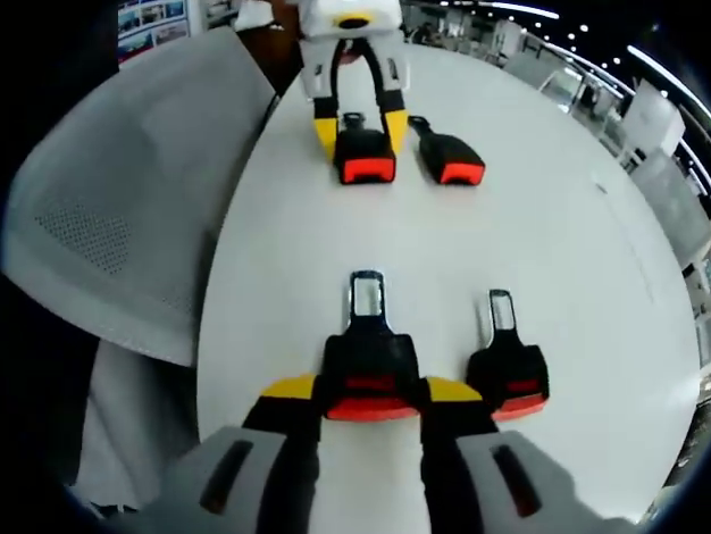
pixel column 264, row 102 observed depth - 31 cm
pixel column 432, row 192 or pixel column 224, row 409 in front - pixel column 224, row 409
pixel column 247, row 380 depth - 12 cm
